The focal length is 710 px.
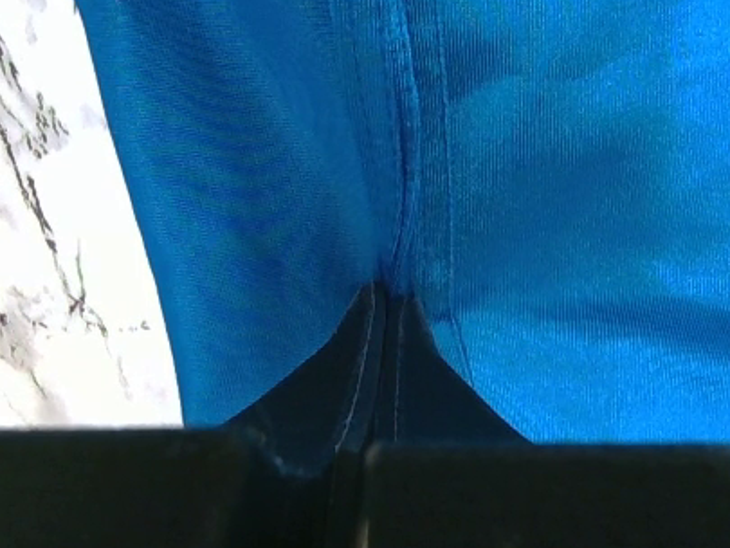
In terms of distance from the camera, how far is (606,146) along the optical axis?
0.13 meters

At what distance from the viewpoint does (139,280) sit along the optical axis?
6.12 inches

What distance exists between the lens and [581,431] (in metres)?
0.17

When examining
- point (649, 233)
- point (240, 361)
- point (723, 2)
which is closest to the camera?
point (723, 2)

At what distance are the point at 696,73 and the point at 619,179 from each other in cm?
2.3

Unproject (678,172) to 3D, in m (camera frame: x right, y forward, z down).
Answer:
(0.059, 0.128, -0.019)

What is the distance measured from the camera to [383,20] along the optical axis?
117 mm

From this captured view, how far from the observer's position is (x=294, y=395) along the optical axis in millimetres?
92

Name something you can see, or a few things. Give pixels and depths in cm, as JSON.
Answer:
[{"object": "cloth", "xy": [599, 53], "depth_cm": 12.0}]

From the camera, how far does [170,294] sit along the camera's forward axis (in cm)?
15.5

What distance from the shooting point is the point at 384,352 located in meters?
0.11

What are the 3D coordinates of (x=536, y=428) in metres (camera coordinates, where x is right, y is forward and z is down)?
(0.040, 0.166, 0.036)

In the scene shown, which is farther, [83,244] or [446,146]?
[83,244]

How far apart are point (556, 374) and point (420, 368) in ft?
0.22

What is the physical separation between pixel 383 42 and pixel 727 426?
11.6 centimetres

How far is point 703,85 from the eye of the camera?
0.12m

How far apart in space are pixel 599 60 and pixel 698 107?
0.02 metres

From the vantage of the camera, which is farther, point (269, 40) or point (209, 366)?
point (209, 366)
